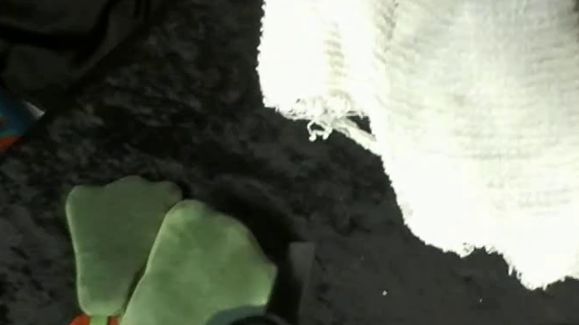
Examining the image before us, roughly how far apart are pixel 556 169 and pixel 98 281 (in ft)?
0.756

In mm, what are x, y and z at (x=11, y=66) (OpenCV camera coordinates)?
(-590, -205, 1463)

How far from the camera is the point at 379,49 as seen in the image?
27.0 centimetres

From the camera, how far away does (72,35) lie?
1374 mm

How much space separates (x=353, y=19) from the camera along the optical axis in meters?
0.271

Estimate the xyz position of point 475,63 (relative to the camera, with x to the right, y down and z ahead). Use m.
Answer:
(0.065, -0.035, 0.218)

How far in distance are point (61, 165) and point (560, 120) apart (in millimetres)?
284

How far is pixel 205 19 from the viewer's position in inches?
12.64

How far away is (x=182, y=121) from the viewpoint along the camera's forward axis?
0.348 metres

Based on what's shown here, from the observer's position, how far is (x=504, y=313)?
32.1 centimetres

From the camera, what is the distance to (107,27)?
1.368 metres

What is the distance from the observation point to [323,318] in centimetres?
36.3

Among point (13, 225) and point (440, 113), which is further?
point (13, 225)

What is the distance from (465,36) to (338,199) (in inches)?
5.32

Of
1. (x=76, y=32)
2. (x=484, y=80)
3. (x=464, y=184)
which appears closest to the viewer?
(x=484, y=80)

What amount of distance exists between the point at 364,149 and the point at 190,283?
0.348 feet

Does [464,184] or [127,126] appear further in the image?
[127,126]

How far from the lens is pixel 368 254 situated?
13.26 inches

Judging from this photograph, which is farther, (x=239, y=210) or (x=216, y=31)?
(x=239, y=210)

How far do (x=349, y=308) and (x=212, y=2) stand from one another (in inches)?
7.00

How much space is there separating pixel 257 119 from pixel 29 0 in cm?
116.9

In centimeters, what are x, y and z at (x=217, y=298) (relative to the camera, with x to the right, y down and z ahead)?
(-3.4, 6.6, 31.1)

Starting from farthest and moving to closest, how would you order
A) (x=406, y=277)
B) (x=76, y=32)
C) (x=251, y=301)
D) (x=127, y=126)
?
(x=76, y=32)
(x=127, y=126)
(x=406, y=277)
(x=251, y=301)
